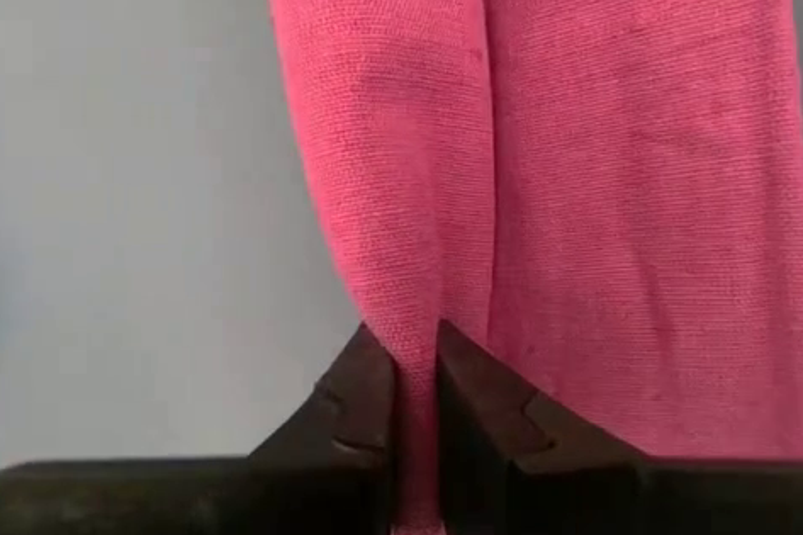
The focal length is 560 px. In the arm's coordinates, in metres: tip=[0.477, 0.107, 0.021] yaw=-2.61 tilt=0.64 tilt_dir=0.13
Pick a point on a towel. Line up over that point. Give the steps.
Towel: at (413, 338)
Going straight down, the gripper lands at: (463, 316)
Gap right in the image ≈ 0.008 m, after correcting for the viewing angle (in raw pixels, the point is left of the landing spot)
Gap up in the image ≈ 0.005 m, after correcting for the viewing angle (in raw pixels, the point is below the landing spot)
Image right, in the arm's axes = (cos(yaw), sin(yaw)) = (cos(-2.61), sin(-2.61)) = (-0.862, -0.507)
Image up, in the arm's axes = (-sin(yaw), cos(yaw)) = (0.507, -0.862)
Move = gap right × image right + gap up × image up = 0.008 × (-0.862, -0.507) + 0.005 × (0.507, -0.862) = (-0.004, -0.008) m
Goal = tip + move = (0.477, 0.107) + (-0.004, -0.008) = (0.473, 0.099) m
Length of the move = √((-0.004)² + (-0.008)²) = 0.009 m
Lined up to begin with (within 0.02 m)? 0.009 < 0.02, so yes
